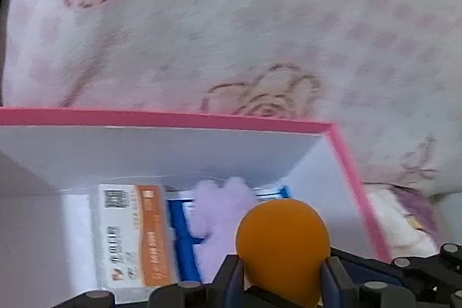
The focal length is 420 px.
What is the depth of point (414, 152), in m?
0.43
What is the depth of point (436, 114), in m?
0.40
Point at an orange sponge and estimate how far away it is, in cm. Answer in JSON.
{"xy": [282, 237], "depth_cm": 16.2}
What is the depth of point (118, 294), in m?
0.26
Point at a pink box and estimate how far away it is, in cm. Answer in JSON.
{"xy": [16, 175], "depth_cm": 25.8}
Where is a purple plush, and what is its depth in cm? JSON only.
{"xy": [219, 206], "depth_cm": 31.7}
